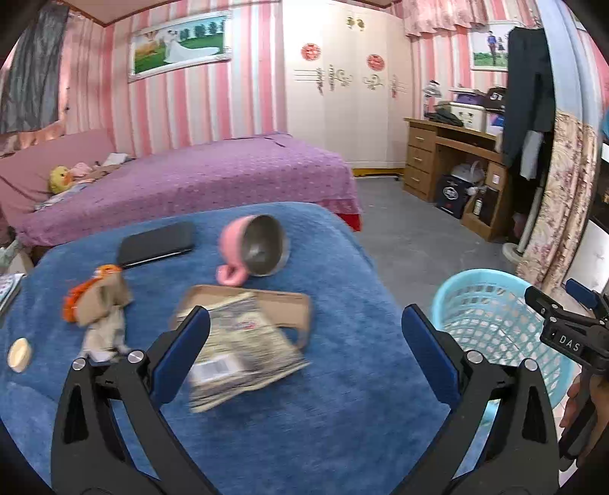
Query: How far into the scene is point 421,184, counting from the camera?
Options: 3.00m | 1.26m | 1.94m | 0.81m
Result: 1.94m
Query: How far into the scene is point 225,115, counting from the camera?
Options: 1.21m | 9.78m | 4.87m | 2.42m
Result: 2.42m
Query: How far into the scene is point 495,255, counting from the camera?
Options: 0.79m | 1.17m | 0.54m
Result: 1.17m
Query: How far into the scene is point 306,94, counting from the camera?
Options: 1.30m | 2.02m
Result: 2.02m
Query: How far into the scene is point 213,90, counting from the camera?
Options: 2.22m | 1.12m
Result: 2.22m
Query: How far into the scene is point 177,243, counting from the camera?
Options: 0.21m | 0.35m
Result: 0.35m
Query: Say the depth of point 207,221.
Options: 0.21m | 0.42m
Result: 0.42m
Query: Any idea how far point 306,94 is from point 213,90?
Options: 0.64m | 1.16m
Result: 1.16m
